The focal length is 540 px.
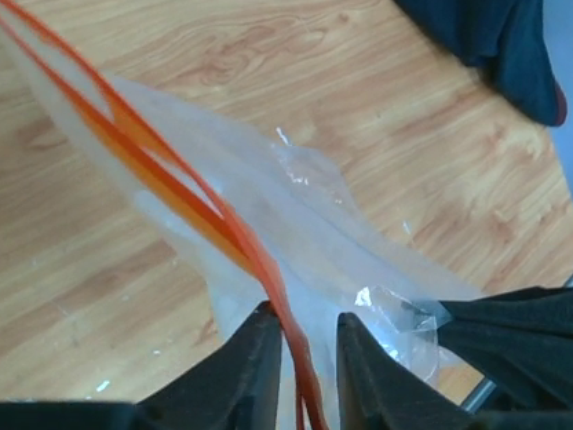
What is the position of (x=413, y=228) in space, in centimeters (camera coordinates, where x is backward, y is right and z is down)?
(-49.4, 11.8, 1.2)

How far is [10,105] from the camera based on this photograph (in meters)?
0.318

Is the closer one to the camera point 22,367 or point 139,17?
point 22,367

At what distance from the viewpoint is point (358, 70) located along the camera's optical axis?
48.1 cm

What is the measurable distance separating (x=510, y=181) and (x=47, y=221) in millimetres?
477

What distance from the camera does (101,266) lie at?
0.333 metres

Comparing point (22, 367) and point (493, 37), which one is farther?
point (493, 37)

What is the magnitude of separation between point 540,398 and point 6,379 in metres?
0.271

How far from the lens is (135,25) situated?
36.8 centimetres

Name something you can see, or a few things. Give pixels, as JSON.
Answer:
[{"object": "stiffer zipper", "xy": [159, 170]}]

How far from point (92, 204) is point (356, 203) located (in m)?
0.215

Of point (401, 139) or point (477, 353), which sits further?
point (401, 139)

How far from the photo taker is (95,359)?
0.324 metres

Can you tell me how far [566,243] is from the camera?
64.5 cm

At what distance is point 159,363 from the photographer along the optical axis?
34.5 centimetres

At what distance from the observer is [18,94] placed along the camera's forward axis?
1.055 feet

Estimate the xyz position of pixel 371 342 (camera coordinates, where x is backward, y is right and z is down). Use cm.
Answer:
(-11.2, 1.8, 2.7)

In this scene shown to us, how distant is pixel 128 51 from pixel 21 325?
18.5 cm
